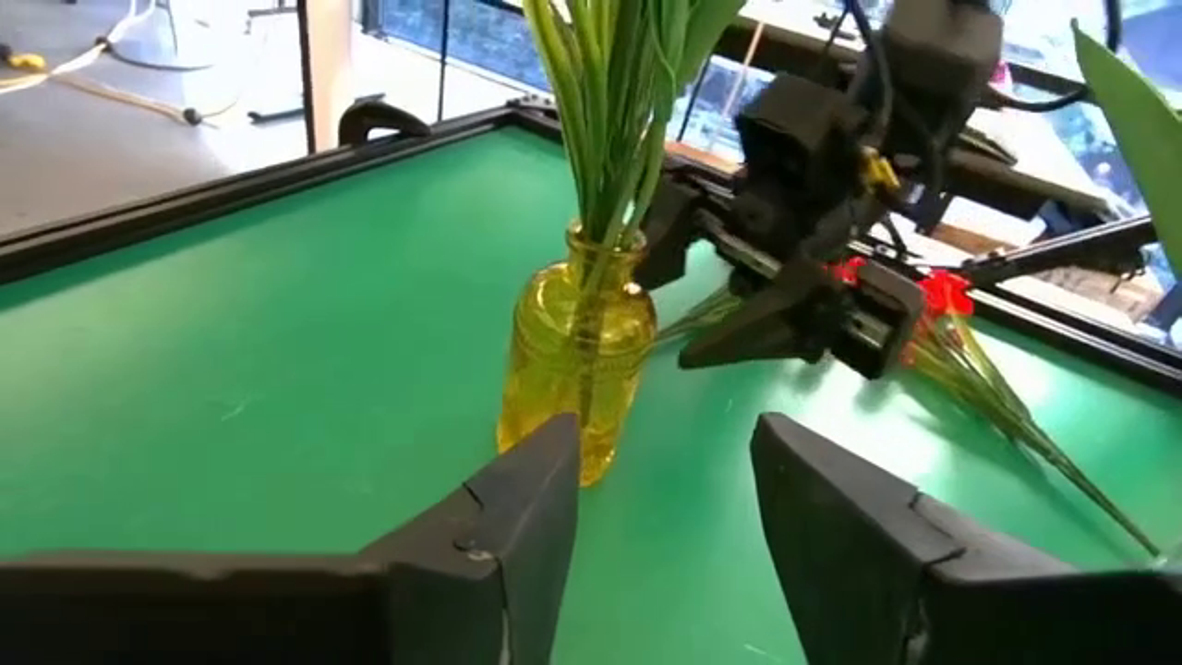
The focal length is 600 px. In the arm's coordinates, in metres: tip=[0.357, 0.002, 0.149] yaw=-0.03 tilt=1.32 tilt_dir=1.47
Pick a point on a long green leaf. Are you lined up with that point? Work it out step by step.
Long green leaf: at (1142, 119)
Where the gripper would land if lowered vertically: below the picture
Error right in the picture: about 0.123 m
Error up in the picture: about 0.086 m
Picture right, in the arm's axes = (cos(yaw), sin(yaw)) = (cos(-0.03), sin(-0.03)) = (1.000, -0.030)
Picture up, in the arm's axes = (-sin(yaw), cos(yaw)) = (0.030, 1.000)
Move = error right * picture right + error up * picture up = 0.123 * (1.000, -0.030) + 0.086 * (0.030, 1.000) = (0.126, 0.082) m
New position = tip + move = (0.357, 0.002) + (0.126, 0.082) = (0.483, 0.084) m
Distance to move = sqrt(0.126^2 + 0.082^2) = 0.150 m
Lined up (within 0.02 m)? 0.150 >= 0.02, so no
